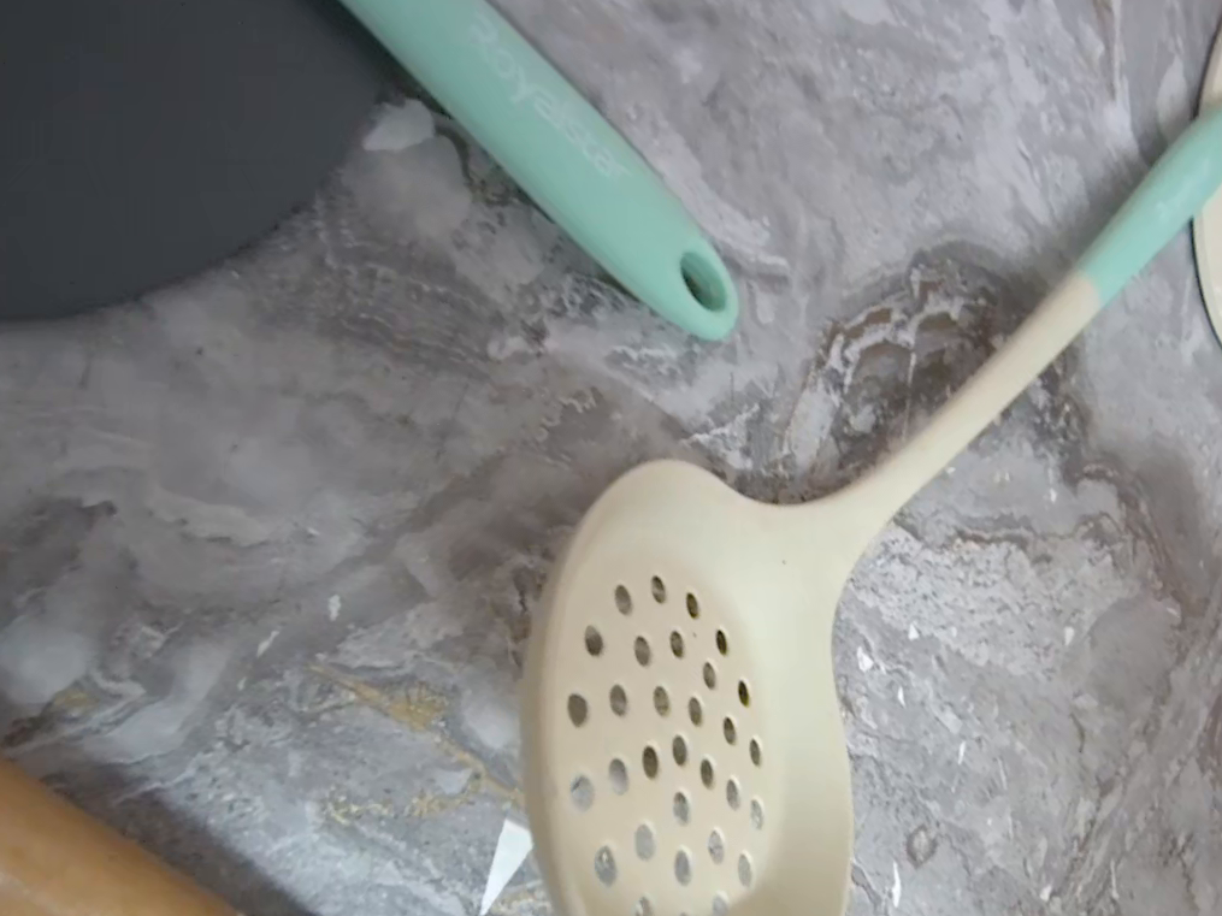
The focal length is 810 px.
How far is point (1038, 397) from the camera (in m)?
0.240
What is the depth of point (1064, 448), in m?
0.250
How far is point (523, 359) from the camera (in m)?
0.154
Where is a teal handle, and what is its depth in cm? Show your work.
Location: (448, 35)
Endpoints: (428, 91), (502, 18)
Size in pixels = √((502 - 428)² + (91 - 18)²) = 104 px
True size ≈ 1.6 cm
Depth = focal length × true size / size in pixels = 810 × 1.6 / 104 = 12.5 cm
